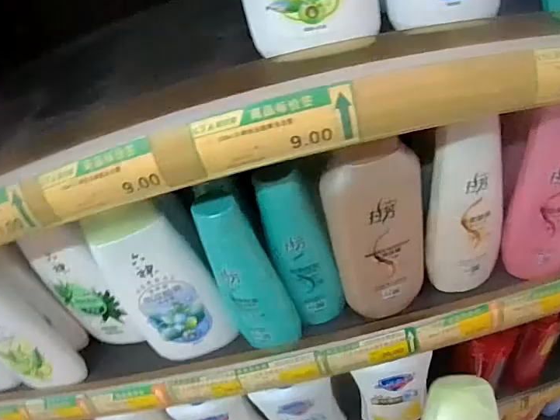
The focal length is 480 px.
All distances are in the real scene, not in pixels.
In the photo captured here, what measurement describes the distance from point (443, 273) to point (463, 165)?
0.431ft

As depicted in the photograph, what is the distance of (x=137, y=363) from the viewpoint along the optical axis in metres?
0.470

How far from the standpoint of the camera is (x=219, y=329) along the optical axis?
0.445 m

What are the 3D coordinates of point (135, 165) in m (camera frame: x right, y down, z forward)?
(-0.082, -0.026, 0.261)

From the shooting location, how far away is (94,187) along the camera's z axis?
266 millimetres

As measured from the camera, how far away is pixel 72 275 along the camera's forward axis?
0.414m

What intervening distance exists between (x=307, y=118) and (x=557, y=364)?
0.651m

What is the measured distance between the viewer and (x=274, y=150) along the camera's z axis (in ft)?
0.858

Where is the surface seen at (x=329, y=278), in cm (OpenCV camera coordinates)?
(4.4, 6.1, 41.9)

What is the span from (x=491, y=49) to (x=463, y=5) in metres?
0.033

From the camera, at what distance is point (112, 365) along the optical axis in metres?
0.477

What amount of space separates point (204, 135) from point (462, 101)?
147 millimetres

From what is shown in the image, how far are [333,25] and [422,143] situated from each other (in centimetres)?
13.2

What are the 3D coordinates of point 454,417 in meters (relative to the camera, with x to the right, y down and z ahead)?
(0.105, 0.125, 0.255)

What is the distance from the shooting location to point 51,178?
26.1cm

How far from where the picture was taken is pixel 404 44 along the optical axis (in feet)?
0.853

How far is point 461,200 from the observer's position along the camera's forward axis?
0.361 metres
